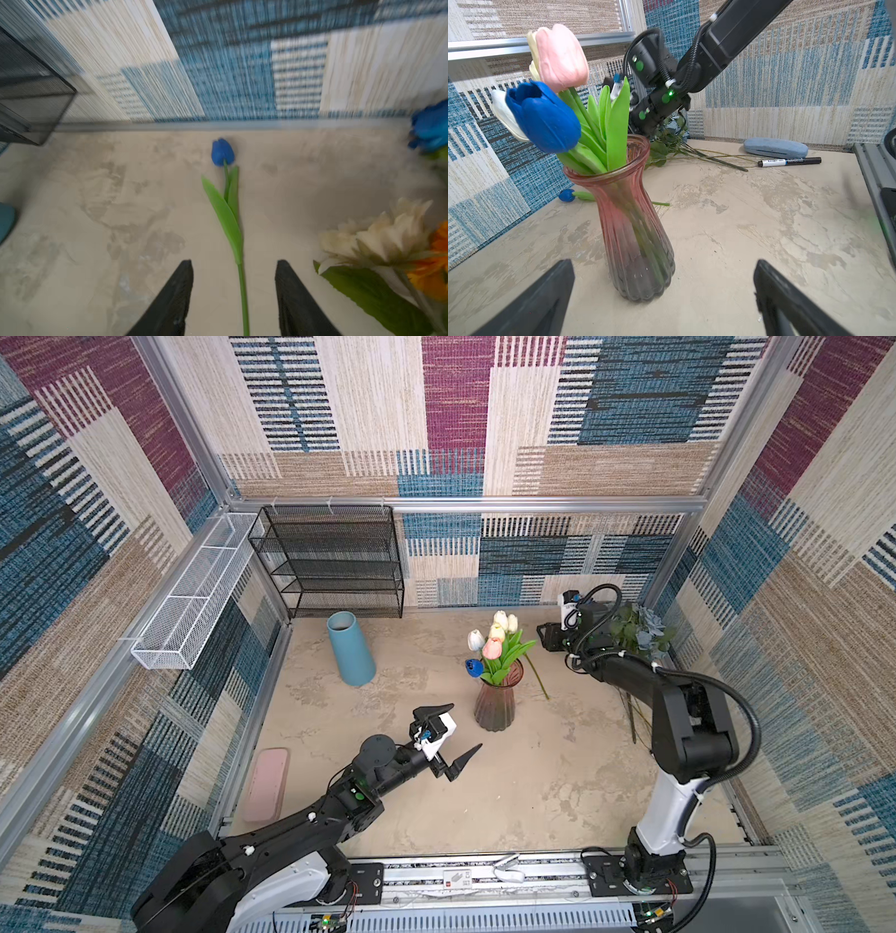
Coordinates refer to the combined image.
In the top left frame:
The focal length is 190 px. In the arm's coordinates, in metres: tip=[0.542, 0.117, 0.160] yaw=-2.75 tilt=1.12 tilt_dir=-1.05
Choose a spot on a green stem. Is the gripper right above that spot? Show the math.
Green stem: at (242, 291)
Spot straight below the gripper: (265, 294)
Error right in the image ≈ -0.023 m
Error up in the image ≈ 0.004 m
Image right, in the arm's axes = (cos(yaw), sin(yaw)) = (cos(-2.75), sin(-2.75)) = (-0.924, -0.382)
Image up, in the arm's axes = (-sin(yaw), cos(yaw)) = (0.382, -0.924)
Move = error right × image right + error up × image up = -0.023 × (-0.924, -0.382) + 0.004 × (0.382, -0.924) = (0.023, 0.005) m
New position = tip + move = (0.542, 0.117) + (0.023, 0.005) = (0.565, 0.122) m
Length of the move = √(0.023² + 0.005²) = 0.024 m
Lined up (within 0.02 m)? 0.024 ≥ 0.02, so no
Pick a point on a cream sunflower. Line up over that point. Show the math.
Cream sunflower: at (390, 233)
Spot straight below the gripper: (265, 294)
Error right in the image ≈ 0.104 m
Error up in the image ≈ 0.029 m
Image right, in the arm's axes = (cos(yaw), sin(yaw)) = (cos(-2.75), sin(-2.75)) = (-0.924, -0.382)
Image up, in the arm's axes = (-sin(yaw), cos(yaw)) = (0.382, -0.924)
Move = error right × image right + error up × image up = 0.104 × (-0.924, -0.382) + 0.029 × (0.382, -0.924) = (-0.085, -0.067) m
New position = tip + move = (0.542, 0.117) + (-0.085, -0.067) = (0.457, 0.050) m
Length of the move = √((-0.085)² + (-0.067)²) = 0.108 m
Already lined up (within 0.02 m)? 0.108 ≥ 0.02, so no
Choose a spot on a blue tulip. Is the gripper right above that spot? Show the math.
Blue tulip: at (223, 152)
Spot straight below the gripper: (265, 294)
Error right in the image ≈ -0.038 m
Error up in the image ≈ 0.162 m
Image right, in the arm's axes = (cos(yaw), sin(yaw)) = (cos(-2.75), sin(-2.75)) = (-0.924, -0.382)
Image up, in the arm's axes = (-sin(yaw), cos(yaw)) = (0.382, -0.924)
Move = error right × image right + error up × image up = -0.038 × (-0.924, -0.382) + 0.162 × (0.382, -0.924) = (0.097, -0.135) m
New position = tip + move = (0.542, 0.117) + (0.097, -0.135) = (0.639, -0.018) m
Length of the move = √(0.097² + (-0.135)²) = 0.166 m
Lined up (within 0.02 m)? 0.166 ≥ 0.02, so no
